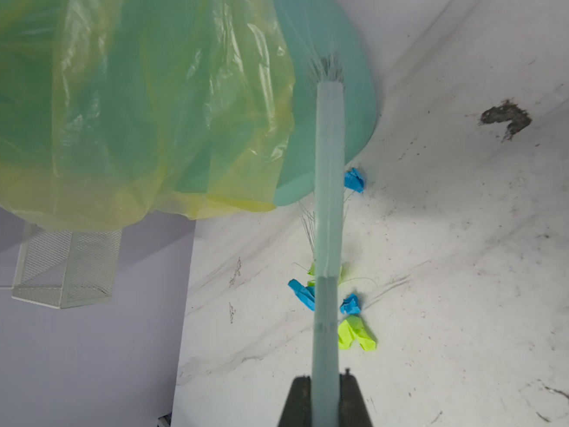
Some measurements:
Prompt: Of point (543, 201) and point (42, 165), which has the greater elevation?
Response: It's point (42, 165).

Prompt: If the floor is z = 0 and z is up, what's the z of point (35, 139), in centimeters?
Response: Its height is 22.8 cm.

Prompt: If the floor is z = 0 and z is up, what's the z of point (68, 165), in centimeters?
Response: Its height is 21.6 cm.

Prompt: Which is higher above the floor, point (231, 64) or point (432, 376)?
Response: It's point (231, 64).

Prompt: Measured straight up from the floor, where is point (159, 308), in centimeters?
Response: Its height is 2.7 cm.

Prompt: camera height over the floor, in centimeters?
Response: The camera is at 22.4 cm.

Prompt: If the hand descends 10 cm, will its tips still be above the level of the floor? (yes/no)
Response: Yes.

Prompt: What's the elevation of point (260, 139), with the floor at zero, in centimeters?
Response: It's 12.9 cm up.

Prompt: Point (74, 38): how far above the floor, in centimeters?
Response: It's 22.2 cm up.

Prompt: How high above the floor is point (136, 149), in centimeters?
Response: Its height is 19.2 cm.

